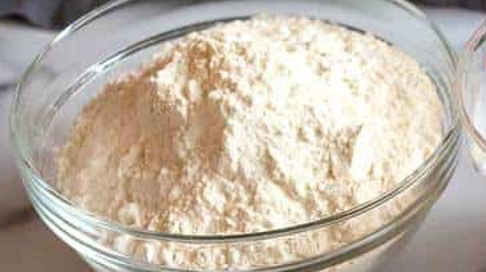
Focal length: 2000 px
I'm checking: the spot at pixel (260, 258) further than 1000 mm from the camera?
Answer: no
Is distance camera to the glass mixing bowl near (226, 256) smaller than 1300 mm?
Answer: yes
How far does the spot at pixel (140, 101) lie from the point of view of this shot, in mm? Tell me briefly.
Answer: Estimated at 750 mm.
What's the z-distance of the spot at pixel (318, 259) from the camera, in mm? Tell me briefly.
Answer: The depth is 714 mm.
Say the depth of the spot at pixel (167, 104). Report lengths in mm. Tell me briefly.
Answer: I'd estimate 736 mm.
I want to know how far the spot at pixel (260, 258) is from the glass mixing bowl near (226, 256). Report lengths in mm. Tell me briefly.
Answer: Straight line: 12 mm.
